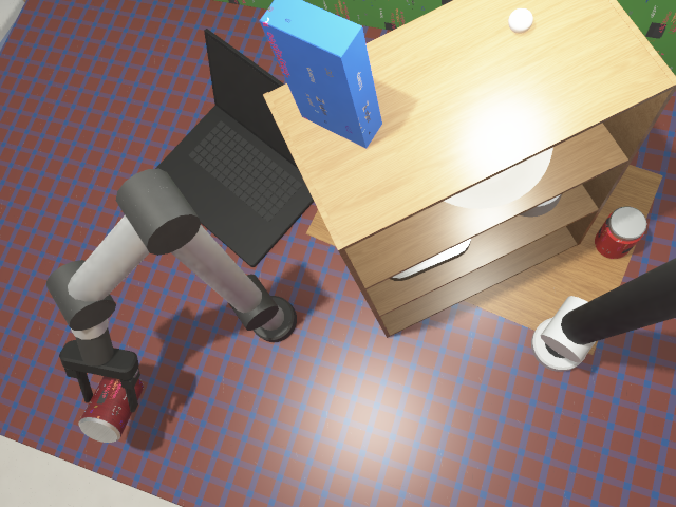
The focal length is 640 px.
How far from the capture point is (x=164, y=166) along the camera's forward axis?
4.799ft

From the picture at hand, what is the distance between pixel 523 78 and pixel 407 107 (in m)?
0.14

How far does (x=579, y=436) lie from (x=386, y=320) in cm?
41.4

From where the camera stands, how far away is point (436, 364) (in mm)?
1240

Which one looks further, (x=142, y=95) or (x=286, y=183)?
(x=142, y=95)

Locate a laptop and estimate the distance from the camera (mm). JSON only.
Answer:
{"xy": [239, 160], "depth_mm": 1433}

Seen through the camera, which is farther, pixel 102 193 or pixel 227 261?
pixel 102 193

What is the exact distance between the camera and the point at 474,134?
734 mm

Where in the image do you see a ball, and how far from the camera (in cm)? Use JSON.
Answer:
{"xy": [520, 20], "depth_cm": 73.9}

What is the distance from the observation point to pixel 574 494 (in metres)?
1.13

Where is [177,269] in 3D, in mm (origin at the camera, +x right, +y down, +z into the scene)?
(-351, 36, 1393)

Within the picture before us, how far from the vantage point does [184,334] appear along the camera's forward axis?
1.35m

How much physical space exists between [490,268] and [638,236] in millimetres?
276

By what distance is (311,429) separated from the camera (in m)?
1.24

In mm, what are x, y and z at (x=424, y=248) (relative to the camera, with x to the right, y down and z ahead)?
(122, -7, 904)

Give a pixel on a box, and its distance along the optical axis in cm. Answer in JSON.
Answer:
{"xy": [324, 68], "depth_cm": 61.7}

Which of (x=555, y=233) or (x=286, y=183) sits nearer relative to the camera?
(x=555, y=233)

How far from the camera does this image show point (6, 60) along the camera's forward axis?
1651mm

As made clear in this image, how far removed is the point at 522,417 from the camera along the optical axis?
118.5 cm

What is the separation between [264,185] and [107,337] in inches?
21.23

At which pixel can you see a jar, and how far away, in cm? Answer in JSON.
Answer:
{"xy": [620, 232], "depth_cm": 113.4}
